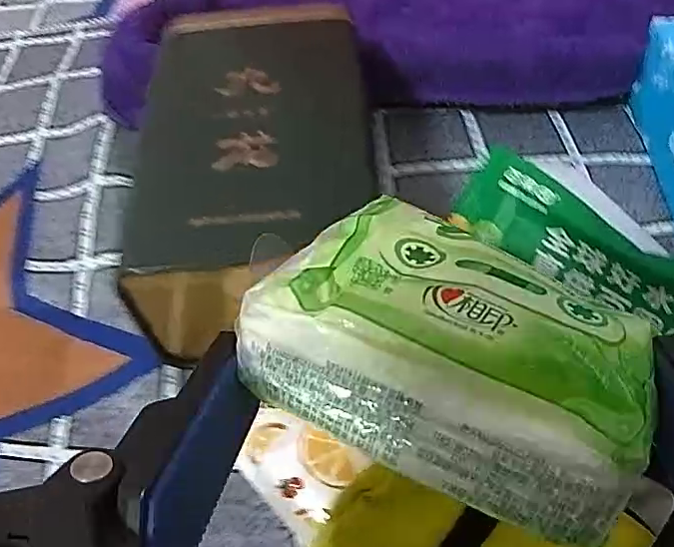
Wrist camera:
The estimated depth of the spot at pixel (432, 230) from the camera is 12.0 centimeters.
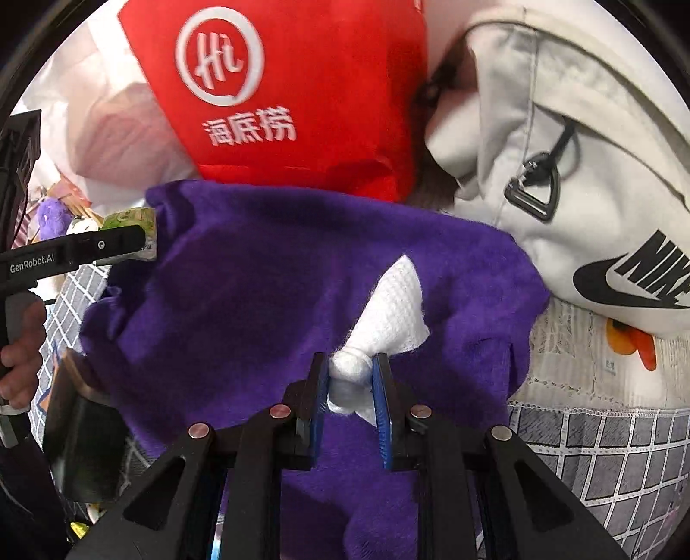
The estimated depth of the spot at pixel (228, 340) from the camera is 17.2 centimeters.
